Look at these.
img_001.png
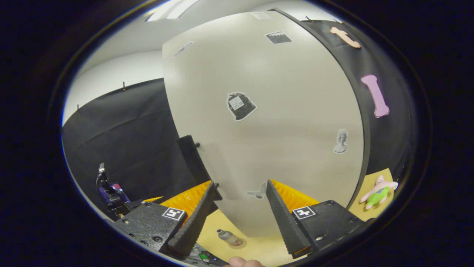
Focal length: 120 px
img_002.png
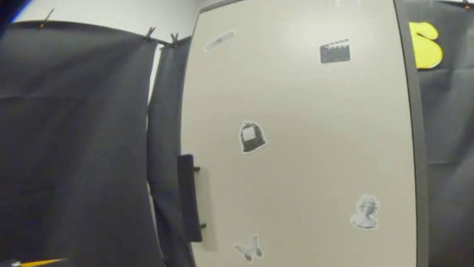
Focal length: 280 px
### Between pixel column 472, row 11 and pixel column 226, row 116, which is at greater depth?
pixel column 472, row 11

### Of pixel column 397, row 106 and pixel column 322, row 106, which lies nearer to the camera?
pixel column 397, row 106

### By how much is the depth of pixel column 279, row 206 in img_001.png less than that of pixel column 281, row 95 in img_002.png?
26.9 cm

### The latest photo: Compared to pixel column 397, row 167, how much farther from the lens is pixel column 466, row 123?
about 29.3 cm

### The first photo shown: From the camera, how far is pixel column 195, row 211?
about 7.7 cm

